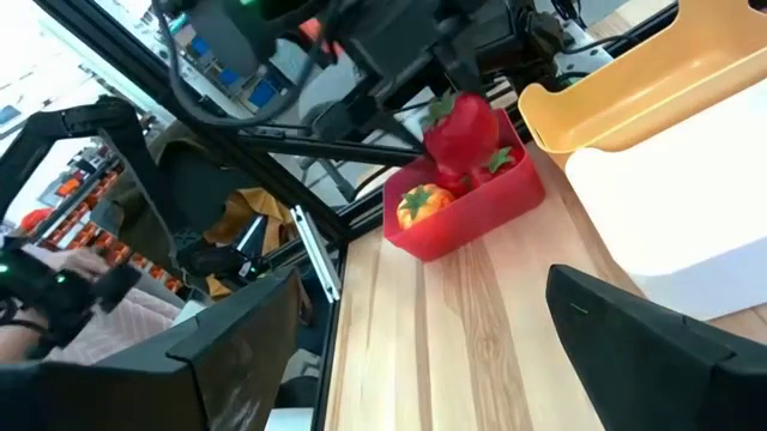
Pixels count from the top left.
Pulled directly away from the camera, would the red pepper at [461, 121] lead the way ahead of the green calyx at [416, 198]? -> No.
A gripper starting at the camera moves straight at a fixed speed. Which of the green calyx or the red pepper at [461, 121] takes less time to reach? -> The red pepper.
When adding a border on one side to centre the red basket at [507, 196], which side gets the border, left or right? -> Right.
